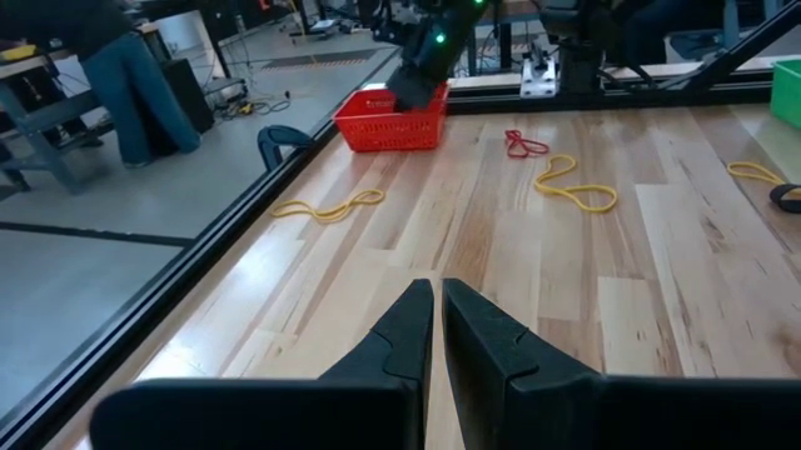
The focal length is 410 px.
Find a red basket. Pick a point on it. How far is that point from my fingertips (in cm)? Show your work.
Where the fingertips would meet: pixel (440, 299), depth ~ 11.0 cm
Red basket: pixel (377, 129), depth ~ 54.8 cm
Ahead = object depth - fingertip depth = 54.8 - 11.0 = 43.8 cm
Right of the fingertips ~ -4.5 cm
Down from the fingertips ~ -15.3 cm
Total distance = sqrt(ahead**2 + right**2 + down**2) = sqrt(43.8**2 + (-4.5)**2 + (-15.3)**2) = 46.6 cm
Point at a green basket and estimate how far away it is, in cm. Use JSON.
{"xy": [780, 105], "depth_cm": 46.9}
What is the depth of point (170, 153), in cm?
320.1
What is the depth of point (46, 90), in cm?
282.8
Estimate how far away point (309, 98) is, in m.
3.801
